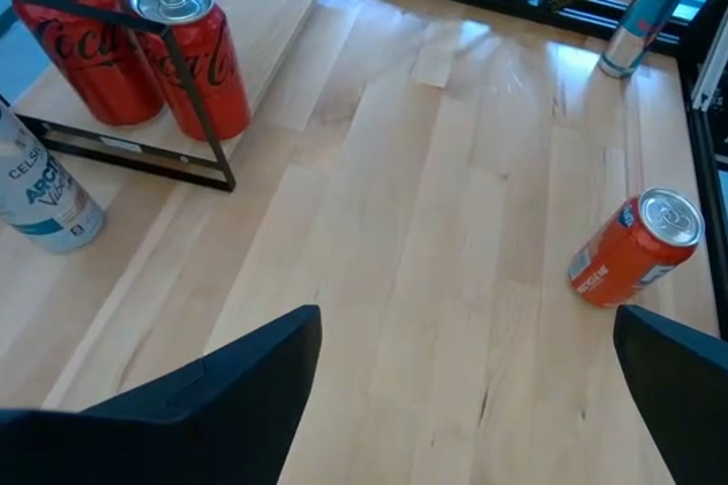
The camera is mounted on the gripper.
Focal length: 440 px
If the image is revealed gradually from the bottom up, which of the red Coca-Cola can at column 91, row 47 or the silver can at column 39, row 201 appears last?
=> The red Coca-Cola can
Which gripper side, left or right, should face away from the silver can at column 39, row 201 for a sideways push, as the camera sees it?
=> Right
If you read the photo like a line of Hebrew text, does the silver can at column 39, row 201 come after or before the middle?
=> After
